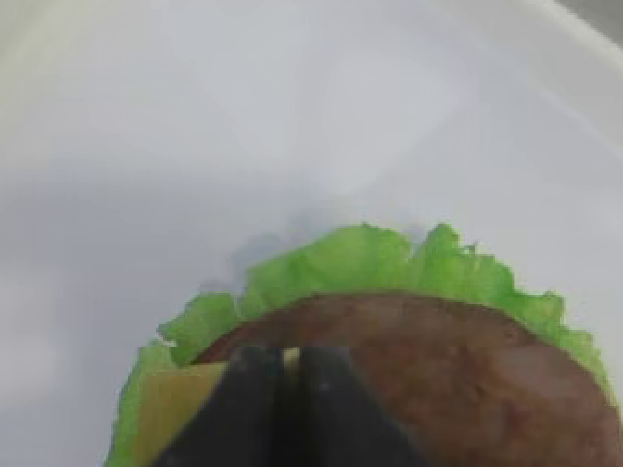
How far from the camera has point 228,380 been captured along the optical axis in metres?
0.105

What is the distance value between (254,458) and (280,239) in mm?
147

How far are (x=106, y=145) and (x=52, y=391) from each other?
70mm

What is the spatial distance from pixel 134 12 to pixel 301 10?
5.1 centimetres

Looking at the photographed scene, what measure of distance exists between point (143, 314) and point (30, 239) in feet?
0.143

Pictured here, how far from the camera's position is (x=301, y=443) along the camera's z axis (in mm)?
105

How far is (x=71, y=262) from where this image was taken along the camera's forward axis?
251mm

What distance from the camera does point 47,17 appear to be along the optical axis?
26.8 cm

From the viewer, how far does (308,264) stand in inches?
7.97

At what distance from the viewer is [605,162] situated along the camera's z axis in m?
0.211

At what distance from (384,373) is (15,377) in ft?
0.408

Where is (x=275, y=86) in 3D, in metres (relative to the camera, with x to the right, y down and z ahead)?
(-0.010, -0.040, 0.242)

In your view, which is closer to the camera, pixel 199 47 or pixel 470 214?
pixel 470 214

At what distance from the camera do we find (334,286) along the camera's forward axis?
198mm

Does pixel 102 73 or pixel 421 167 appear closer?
pixel 421 167

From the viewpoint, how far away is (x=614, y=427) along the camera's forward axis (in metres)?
0.164

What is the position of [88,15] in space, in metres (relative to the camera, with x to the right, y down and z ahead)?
(-0.066, -0.064, 0.266)

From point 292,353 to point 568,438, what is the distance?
6.8cm

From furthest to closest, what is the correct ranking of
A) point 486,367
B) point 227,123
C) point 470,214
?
point 227,123 → point 470,214 → point 486,367

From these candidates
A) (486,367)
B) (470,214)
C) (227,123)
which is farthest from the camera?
(227,123)

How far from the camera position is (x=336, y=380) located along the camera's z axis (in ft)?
0.345

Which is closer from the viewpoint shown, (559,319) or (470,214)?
(559,319)

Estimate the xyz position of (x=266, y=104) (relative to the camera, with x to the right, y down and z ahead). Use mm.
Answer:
(-12, -35, 242)
